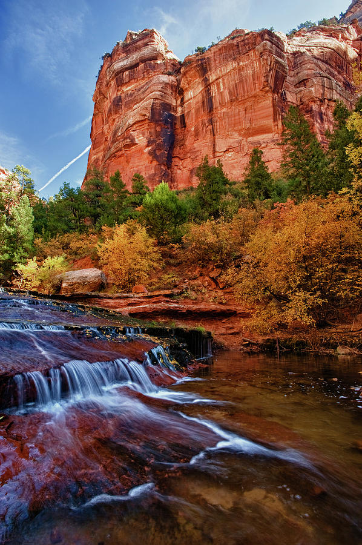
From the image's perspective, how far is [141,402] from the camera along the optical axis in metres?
4.66

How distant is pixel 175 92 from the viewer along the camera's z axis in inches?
2215

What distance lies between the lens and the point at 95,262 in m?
24.3

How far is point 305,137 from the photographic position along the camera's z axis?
70.2ft

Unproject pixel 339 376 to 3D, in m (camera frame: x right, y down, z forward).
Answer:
(3.91, 2.58, 6.45)

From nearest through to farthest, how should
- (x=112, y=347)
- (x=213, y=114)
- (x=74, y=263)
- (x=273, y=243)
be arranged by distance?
1. (x=112, y=347)
2. (x=273, y=243)
3. (x=74, y=263)
4. (x=213, y=114)

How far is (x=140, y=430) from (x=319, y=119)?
196 ft

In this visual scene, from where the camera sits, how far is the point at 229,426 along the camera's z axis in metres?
3.67

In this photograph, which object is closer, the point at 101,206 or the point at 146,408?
the point at 146,408

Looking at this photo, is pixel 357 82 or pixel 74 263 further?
pixel 74 263

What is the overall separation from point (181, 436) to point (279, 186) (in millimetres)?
29837

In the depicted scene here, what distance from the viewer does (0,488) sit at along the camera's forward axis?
6.94 ft

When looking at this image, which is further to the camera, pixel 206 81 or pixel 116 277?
pixel 206 81

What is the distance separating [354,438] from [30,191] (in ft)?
134

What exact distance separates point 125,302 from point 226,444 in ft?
36.2

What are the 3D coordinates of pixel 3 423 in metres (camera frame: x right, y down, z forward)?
(-2.12, 1.81, 3.13)

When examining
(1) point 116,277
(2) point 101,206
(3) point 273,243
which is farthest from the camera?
(2) point 101,206

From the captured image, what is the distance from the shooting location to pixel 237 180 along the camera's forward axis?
4675cm

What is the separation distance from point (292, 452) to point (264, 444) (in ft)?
1.03

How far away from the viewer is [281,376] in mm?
6770

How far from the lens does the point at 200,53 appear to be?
55938 millimetres

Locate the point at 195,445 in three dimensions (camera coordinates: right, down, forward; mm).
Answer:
(177, 2067, 3107)

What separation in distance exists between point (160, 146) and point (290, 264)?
49.9 metres
